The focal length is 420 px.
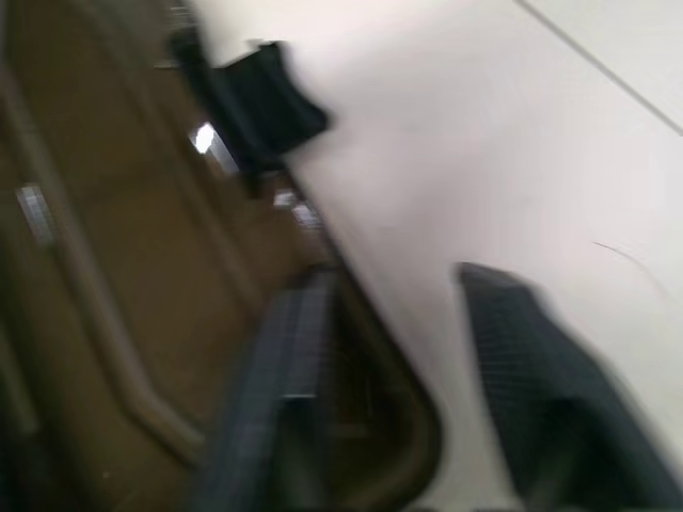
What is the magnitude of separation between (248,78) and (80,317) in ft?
0.250

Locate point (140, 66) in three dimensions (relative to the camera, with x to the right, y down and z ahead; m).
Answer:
(-0.058, -0.055, 0.122)

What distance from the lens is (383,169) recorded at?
0.391 feet

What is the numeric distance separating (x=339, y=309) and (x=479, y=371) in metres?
0.030

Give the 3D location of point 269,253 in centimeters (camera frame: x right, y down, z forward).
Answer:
(-1.7, -0.1, 10.7)

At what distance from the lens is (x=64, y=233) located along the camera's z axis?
104mm

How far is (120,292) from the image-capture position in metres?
0.100

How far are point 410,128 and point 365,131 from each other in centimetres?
1.4

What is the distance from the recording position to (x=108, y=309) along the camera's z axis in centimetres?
9.8

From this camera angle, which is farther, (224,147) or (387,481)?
(224,147)

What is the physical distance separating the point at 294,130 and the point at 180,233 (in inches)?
1.60

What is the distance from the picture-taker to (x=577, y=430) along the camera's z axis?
0.061m

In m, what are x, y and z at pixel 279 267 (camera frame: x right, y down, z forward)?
(-0.015, 0.003, 0.106)

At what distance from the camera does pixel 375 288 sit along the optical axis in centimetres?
10.7

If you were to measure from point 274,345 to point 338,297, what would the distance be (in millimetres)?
26

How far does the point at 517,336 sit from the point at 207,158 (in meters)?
0.087

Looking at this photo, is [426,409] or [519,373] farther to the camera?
[426,409]

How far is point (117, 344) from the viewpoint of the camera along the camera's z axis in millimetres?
96

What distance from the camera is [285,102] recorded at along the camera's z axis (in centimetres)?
11.8

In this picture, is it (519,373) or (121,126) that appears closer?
(519,373)

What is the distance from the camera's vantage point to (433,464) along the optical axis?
8.2 centimetres
